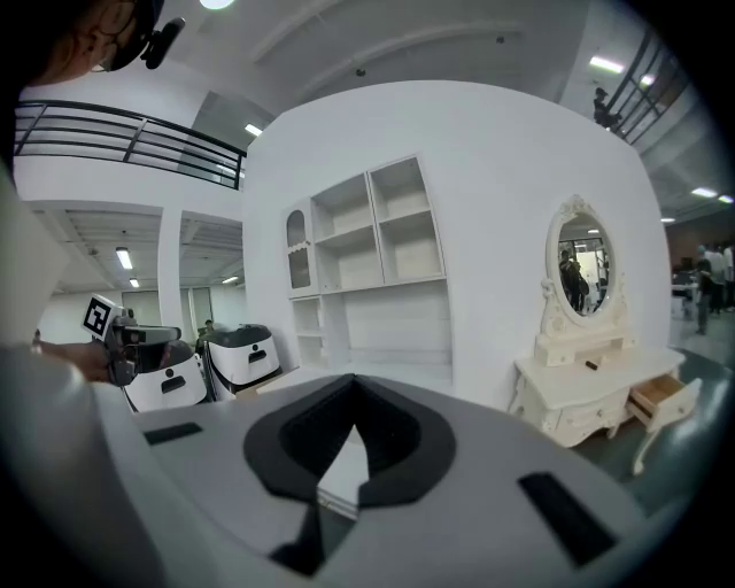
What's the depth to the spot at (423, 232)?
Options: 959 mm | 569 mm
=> 959 mm
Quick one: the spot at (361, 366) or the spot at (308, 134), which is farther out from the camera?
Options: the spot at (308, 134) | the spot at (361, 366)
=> the spot at (308, 134)
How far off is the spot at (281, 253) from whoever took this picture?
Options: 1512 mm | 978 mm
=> 1512 mm
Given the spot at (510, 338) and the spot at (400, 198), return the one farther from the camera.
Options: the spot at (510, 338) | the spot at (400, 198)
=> the spot at (400, 198)
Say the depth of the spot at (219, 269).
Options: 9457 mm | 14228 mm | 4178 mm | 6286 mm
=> 4178 mm
